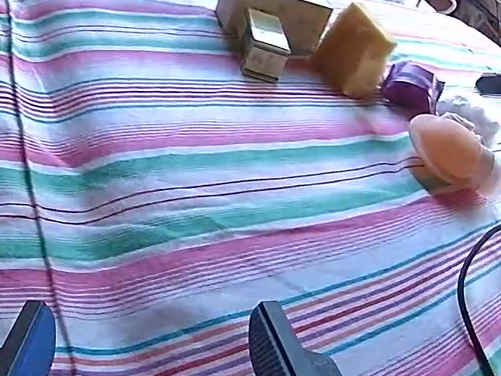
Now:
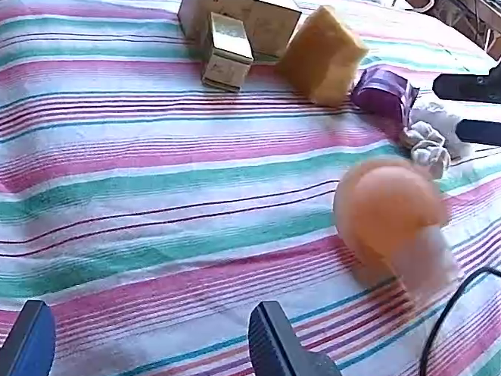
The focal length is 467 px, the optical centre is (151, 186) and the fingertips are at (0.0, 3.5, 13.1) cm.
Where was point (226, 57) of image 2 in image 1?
[266, 49]
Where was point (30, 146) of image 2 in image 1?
[86, 126]
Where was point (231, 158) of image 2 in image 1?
[273, 140]
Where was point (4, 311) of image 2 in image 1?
[67, 273]
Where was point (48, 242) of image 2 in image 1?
[108, 211]
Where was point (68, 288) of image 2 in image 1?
[129, 252]
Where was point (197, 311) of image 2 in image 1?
[249, 274]
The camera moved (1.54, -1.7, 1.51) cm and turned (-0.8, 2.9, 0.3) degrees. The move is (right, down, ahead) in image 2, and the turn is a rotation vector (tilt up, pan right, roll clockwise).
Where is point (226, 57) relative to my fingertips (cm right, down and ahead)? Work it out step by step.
Same point in image 1: (266, 49)
Lens distortion: too large to triangulate
Depth by eye ≈ 32.5 cm
Right of the camera ≈ 5.4 cm
Down from the camera ≈ -9.3 cm
Offset = (right, down, depth) − fingertips = (5.4, -9.3, 32.5) − (0.0, 3.5, 13.1) = (5.4, -12.8, 19.4) cm
Between the fingers? no
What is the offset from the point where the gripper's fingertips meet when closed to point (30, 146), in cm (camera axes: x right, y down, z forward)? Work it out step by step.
Same point in image 1: (86, 126)
Lens distortion: too large to triangulate
Depth by eye ≈ 25.3 cm
Right of the camera = (x − centre x) × depth ÷ focal length = (30 − 151) × 25.3 ÷ 467 = -6.6 cm
Down from the camera = (y − centre y) × depth ÷ focal length = (146 − 186) × 25.3 ÷ 467 = -2.2 cm
Offset = (right, down, depth) − fingertips = (-6.6, -2.2, 25.3) − (0.0, 3.5, 13.1) = (-6.6, -5.7, 12.2) cm
Between the fingers? no
